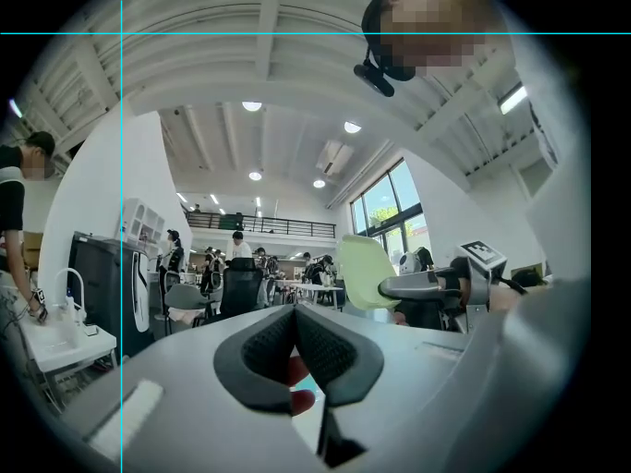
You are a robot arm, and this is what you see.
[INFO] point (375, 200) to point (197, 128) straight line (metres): 6.97
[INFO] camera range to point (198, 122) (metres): 3.39
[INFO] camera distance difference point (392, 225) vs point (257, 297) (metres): 2.44
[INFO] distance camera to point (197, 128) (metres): 3.54
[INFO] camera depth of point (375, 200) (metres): 4.73
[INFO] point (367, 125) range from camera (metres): 1.05
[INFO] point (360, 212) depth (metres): 5.53
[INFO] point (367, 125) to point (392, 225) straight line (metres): 3.83
